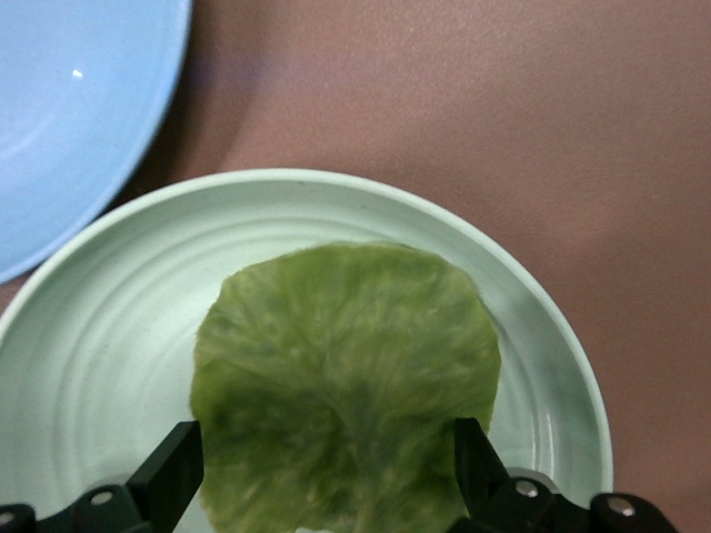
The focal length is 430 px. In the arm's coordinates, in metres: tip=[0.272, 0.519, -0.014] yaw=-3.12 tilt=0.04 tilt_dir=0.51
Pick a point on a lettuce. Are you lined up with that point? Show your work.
Lettuce: pixel (344, 389)
Going straight down, the gripper lands at: (330, 424)
Gap right in the picture ≈ 0.008 m
Gap up in the picture ≈ 0.026 m
Picture right, in the arm's axes = (cos(yaw), sin(yaw)) = (cos(-3.12), sin(-3.12)) = (-1.000, -0.022)
Picture up, in the arm's axes = (-sin(yaw), cos(yaw)) = (0.022, -1.000)
Move = gap right × picture right + gap up × picture up = 0.008 × (-1.000, -0.022) + 0.026 × (0.022, -1.000) = (-0.007, -0.026) m
Goal = tip + move = (0.272, 0.519) + (-0.007, -0.026) = (0.265, 0.493) m
Length of the move = √((-0.007)² + (-0.026)²) = 0.027 m
Lined up (within 0.02 m)? 0.027 ≥ 0.02, so no
